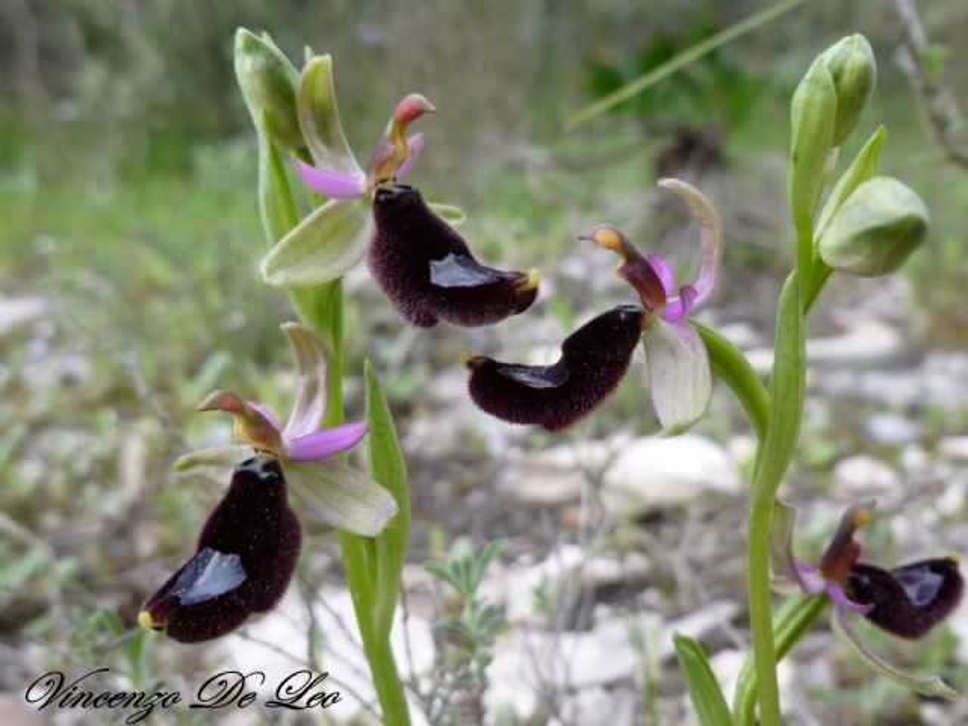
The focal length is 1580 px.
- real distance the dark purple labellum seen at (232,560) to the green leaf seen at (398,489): 1.7 cm
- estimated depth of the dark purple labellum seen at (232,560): 14.4 cm
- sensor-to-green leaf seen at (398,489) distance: 15.0 cm
